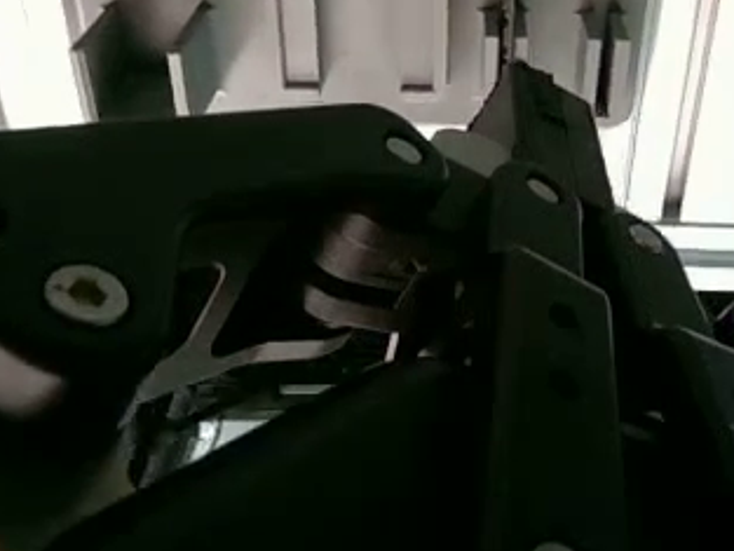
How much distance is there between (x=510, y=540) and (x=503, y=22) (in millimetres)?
278

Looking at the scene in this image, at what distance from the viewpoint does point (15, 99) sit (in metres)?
0.38

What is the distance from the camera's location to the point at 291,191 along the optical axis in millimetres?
102

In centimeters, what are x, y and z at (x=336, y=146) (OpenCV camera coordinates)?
(-0.3, -1.5, 11.0)

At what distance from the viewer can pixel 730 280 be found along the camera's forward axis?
0.40m

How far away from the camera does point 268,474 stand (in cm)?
7.5

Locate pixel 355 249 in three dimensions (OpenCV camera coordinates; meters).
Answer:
(-0.001, -0.003, 0.112)

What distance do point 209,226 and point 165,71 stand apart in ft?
0.91

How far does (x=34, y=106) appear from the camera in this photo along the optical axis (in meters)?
0.39

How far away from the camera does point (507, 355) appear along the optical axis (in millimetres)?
87

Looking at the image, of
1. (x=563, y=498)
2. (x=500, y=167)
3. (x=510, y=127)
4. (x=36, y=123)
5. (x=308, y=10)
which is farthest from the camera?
(x=36, y=123)

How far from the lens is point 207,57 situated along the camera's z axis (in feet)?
1.13

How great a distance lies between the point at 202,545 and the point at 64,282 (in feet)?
0.08

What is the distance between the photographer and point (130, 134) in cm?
9.7

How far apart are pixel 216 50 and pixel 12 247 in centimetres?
28.6

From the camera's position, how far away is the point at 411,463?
8.2 cm

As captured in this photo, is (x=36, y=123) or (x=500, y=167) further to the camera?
(x=36, y=123)

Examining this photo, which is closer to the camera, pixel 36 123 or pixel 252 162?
pixel 252 162

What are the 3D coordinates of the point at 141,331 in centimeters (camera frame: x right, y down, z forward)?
(-1.8, 0.4, 7.8)

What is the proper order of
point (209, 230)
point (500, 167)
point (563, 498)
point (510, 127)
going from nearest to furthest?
1. point (563, 498)
2. point (209, 230)
3. point (500, 167)
4. point (510, 127)

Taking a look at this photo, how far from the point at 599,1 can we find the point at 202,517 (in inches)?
11.65

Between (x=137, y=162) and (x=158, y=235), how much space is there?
0.036 ft

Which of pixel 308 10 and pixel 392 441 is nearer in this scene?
pixel 392 441
